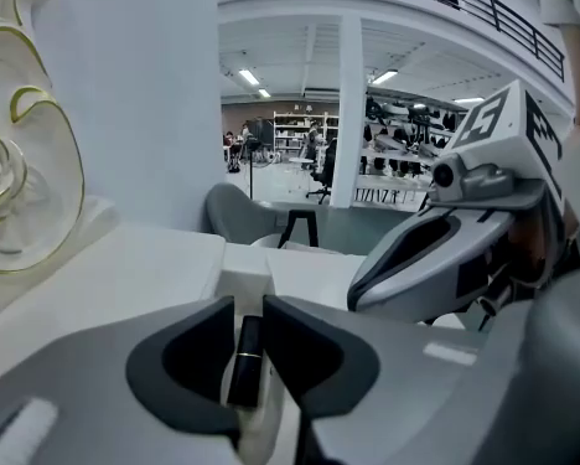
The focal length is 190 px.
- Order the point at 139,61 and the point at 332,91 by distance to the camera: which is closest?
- From the camera's viewpoint, the closer of the point at 139,61 and the point at 332,91 is the point at 139,61.
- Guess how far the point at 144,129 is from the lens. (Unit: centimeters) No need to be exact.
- The point at 144,129 is at a depth of 20 centimeters.
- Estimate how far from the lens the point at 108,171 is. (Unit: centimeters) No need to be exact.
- The camera is separated from the point at 108,171 by 15 centimeters.
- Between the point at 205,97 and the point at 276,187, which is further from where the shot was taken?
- Given the point at 276,187 and the point at 205,97, the farther one from the lens is the point at 276,187.
